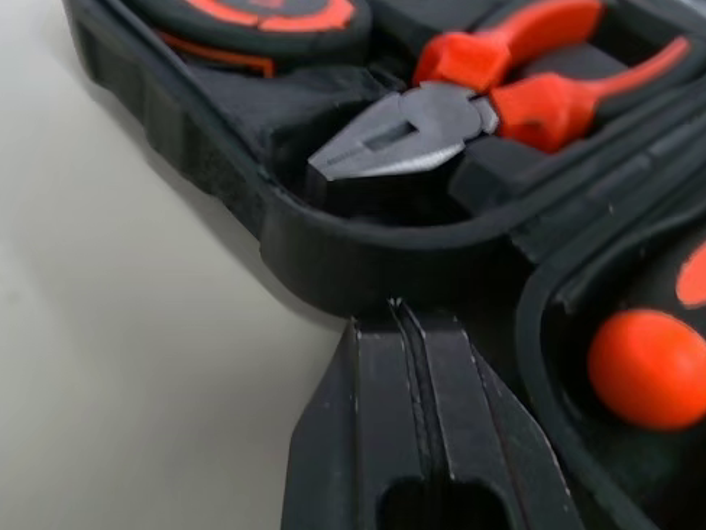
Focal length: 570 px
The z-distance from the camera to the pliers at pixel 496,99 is 13.5 cm.
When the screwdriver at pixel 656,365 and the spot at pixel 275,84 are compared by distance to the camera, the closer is the screwdriver at pixel 656,365.
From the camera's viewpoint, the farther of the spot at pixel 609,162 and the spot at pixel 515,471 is the spot at pixel 609,162.
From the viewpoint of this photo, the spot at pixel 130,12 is 12.6 cm away.
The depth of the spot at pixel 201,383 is 10.1 cm.
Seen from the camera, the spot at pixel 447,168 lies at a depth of 12.1 cm.
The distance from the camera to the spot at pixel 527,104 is 13.4 cm.
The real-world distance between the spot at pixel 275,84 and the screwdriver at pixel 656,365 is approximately 9.6 cm.
